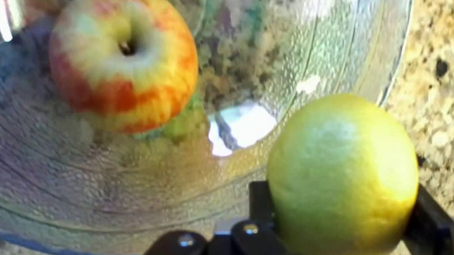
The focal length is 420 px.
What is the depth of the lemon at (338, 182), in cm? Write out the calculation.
True size ≈ 5.4 cm
Edge pixels: (278, 139), (404, 229)
Size in the image = √((404 − 278)² + (229 − 139)²) = 155 px
Depth = focal length × true size ÷ size in the image = 420 × 5.4 ÷ 155 = 14.6 cm
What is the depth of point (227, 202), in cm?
27.3
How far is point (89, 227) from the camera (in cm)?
23.6
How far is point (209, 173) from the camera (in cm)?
29.9
